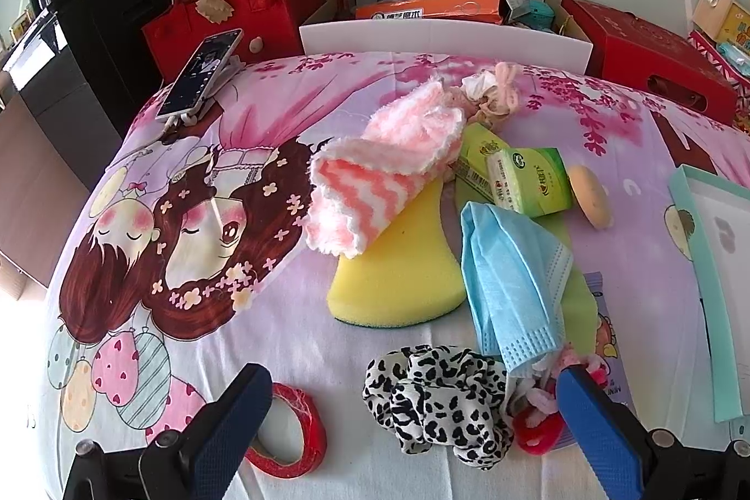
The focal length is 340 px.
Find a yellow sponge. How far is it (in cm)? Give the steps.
Position in the image: (406, 280)
Edges: (337, 270), (448, 247)
Span in pixels = √((448 - 337)² + (270 - 247)²) = 113 px
Actual span ≈ 6.3 cm
Depth = focal length · actual span / span in pixels = 340 · 6.3 / 113 = 19.0 cm
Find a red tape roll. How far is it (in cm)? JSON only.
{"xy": [299, 402], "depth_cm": 16.5}
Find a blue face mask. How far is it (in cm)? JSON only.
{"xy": [515, 266], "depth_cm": 15.4}
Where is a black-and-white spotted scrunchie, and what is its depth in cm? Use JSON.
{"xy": [427, 395], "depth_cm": 14.0}
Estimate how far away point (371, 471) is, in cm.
15.9
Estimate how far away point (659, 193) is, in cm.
25.4
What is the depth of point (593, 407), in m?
0.079
